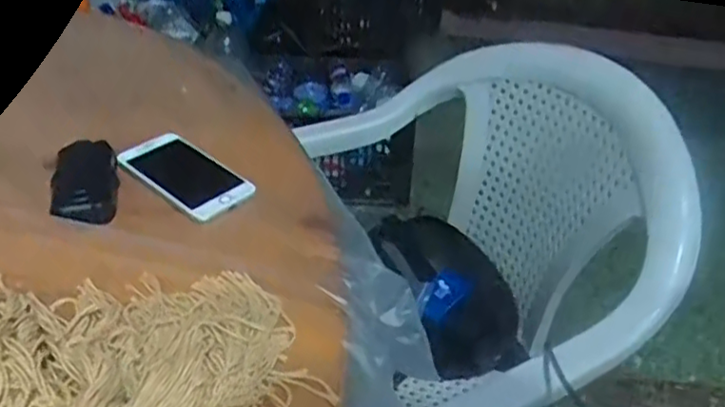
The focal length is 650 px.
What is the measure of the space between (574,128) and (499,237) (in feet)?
0.674

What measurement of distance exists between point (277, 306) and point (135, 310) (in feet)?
0.320

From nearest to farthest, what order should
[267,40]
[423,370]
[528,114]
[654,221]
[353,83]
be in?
[423,370] → [528,114] → [654,221] → [353,83] → [267,40]

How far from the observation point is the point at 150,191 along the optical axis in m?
0.570

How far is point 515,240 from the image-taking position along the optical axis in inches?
36.34

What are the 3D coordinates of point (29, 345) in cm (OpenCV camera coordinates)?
(-21.0, 9.0, 41.0)

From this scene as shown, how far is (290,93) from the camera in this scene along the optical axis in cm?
167.3

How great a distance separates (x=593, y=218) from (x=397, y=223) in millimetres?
310

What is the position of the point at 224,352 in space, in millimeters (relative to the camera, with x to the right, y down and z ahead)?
(-87, 94, 410)

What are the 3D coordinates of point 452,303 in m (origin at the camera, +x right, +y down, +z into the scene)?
(0.129, 0.144, 0.933)

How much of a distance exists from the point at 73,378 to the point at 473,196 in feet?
2.133

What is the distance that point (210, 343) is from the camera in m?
0.413

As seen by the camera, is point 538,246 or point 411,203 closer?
point 538,246

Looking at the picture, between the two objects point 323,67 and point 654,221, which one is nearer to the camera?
point 654,221

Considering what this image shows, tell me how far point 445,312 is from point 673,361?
0.704 m

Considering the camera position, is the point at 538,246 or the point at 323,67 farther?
the point at 323,67

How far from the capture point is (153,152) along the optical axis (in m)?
0.608

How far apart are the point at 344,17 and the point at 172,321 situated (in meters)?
1.331

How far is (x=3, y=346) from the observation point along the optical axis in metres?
0.399

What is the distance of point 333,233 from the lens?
542mm

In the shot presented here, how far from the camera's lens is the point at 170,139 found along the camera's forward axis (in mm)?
621

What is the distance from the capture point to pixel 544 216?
0.873m

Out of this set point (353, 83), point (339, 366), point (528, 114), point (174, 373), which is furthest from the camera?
point (353, 83)
